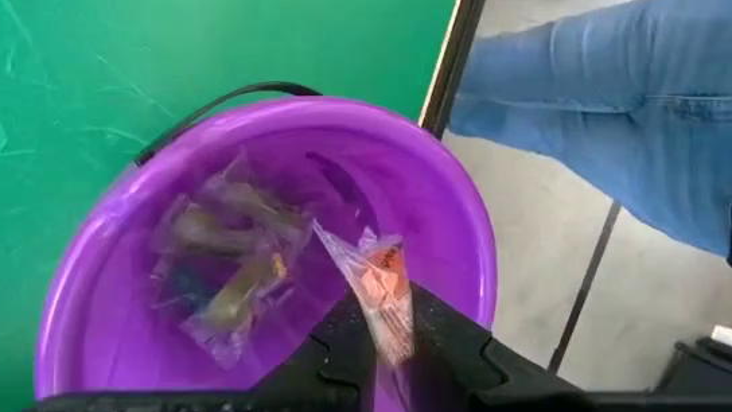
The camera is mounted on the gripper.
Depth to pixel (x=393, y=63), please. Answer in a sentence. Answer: Pixel (x=393, y=63) lies at roughly 294 millimeters from the camera.
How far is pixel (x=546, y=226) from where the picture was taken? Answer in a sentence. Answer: From the viewpoint of this photo, pixel (x=546, y=226) is 1678 millimeters away.
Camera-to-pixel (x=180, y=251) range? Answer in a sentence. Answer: Measured from the camera, pixel (x=180, y=251) is 235 millimeters away.
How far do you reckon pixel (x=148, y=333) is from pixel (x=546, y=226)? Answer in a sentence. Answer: In the real scene, pixel (x=148, y=333) and pixel (x=546, y=226) are separated by 1673 millimeters, point to point.
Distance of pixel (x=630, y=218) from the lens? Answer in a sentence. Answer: Seen from the camera, pixel (x=630, y=218) lies at a depth of 1940 millimeters.
